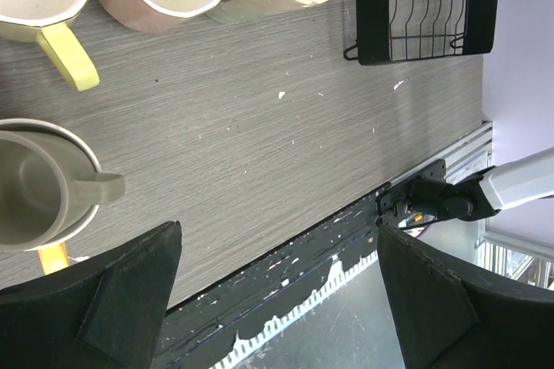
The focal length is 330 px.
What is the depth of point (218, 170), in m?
0.381
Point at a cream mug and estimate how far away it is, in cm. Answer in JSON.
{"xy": [31, 184], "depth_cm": 21.6}
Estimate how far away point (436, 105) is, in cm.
61.2
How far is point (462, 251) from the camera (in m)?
0.799
